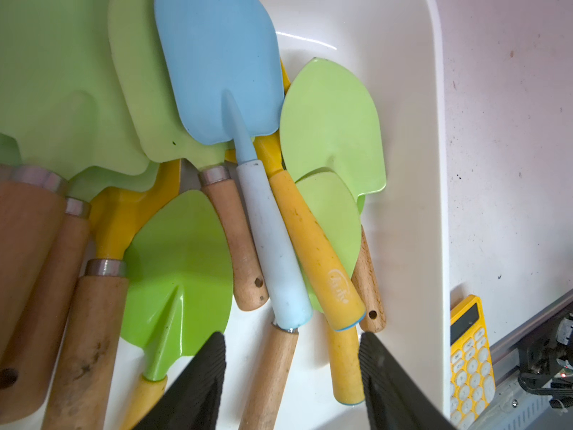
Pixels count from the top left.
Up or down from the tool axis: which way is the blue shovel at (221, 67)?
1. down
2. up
2

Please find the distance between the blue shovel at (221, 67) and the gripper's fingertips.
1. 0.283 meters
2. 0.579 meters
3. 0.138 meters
3

